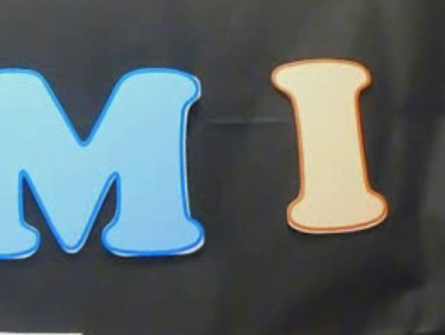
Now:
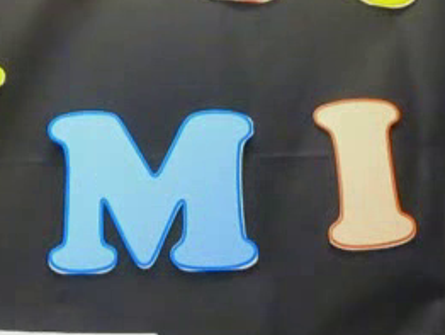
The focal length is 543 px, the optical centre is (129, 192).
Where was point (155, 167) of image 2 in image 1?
[84, 134]
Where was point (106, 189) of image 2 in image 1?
[26, 160]
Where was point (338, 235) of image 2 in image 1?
[298, 215]
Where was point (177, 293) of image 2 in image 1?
[109, 281]
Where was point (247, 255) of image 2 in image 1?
[191, 238]
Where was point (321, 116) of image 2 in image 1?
[280, 78]
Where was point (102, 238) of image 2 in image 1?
[22, 217]
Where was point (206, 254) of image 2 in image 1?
[143, 235]
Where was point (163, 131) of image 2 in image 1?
[95, 93]
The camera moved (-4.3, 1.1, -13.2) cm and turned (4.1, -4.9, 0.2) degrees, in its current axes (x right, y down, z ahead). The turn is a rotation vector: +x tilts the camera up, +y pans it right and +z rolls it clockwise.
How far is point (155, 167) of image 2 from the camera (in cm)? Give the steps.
Match in image 1: (84, 134)
Lens distortion: too large to triangulate
Estimated depth: about 90.5 cm
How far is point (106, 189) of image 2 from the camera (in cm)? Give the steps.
Match in image 1: (26, 160)
Lens distortion: too large to triangulate
Estimated depth: about 89.6 cm
